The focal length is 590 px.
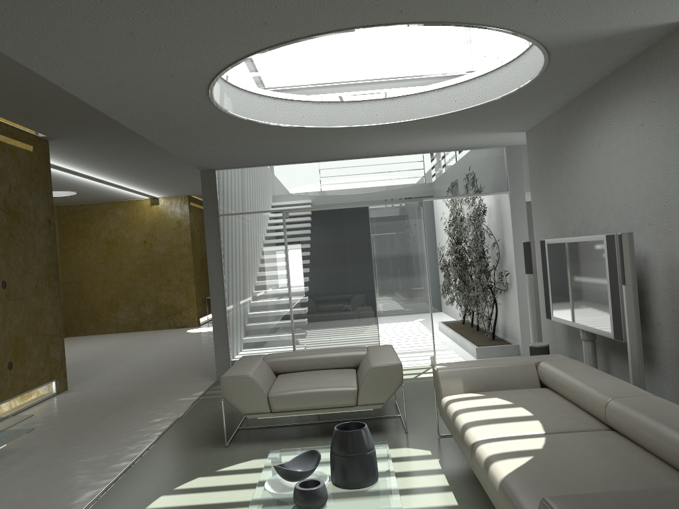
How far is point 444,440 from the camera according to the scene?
4486 millimetres

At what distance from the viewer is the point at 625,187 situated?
4430 mm

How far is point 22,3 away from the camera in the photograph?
2.62 m

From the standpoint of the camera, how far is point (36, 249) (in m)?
7.24

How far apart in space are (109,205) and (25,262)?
808cm

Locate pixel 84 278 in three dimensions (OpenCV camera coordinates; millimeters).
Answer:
(-6367, 588, 14684)

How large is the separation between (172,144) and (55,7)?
316 cm

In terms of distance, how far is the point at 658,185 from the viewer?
3.98m

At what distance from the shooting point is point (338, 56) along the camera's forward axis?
445cm

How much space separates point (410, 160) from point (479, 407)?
4.33 meters

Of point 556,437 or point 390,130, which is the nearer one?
point 556,437

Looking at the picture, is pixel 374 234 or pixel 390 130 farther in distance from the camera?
pixel 374 234

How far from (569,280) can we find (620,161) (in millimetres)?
1124

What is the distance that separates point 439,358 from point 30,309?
16.8 feet

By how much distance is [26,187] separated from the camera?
7131 mm

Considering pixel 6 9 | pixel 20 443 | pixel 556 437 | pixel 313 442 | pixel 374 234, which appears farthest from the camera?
pixel 374 234

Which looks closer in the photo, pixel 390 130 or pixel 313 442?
pixel 313 442

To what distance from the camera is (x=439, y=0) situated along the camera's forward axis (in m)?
2.95

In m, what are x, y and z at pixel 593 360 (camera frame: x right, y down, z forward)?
(2.12, 0.88, 4.91)

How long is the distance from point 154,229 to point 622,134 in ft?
40.3

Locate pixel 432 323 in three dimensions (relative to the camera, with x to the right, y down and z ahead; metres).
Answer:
(1.17, 0.87, 7.41)

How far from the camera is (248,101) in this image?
198 inches

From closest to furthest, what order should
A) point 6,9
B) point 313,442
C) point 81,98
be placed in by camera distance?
point 6,9
point 81,98
point 313,442
